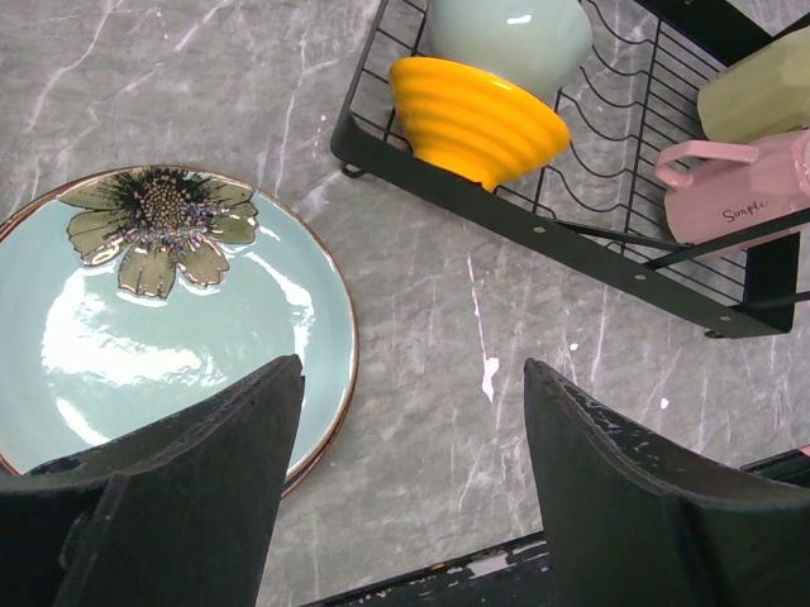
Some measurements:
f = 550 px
As pictured, is the teal plate located at [123, 306] to the left or the right of the gripper fingers?
A: left B: right
A
Which direction should the gripper move sideways to line up with the orange-yellow bowl located at [484, 132]?
A: left B: right
B
Relative to the orange-yellow bowl located at [484, 132], tell me if the pink mug is right or left in the image.
A: left B: right
B
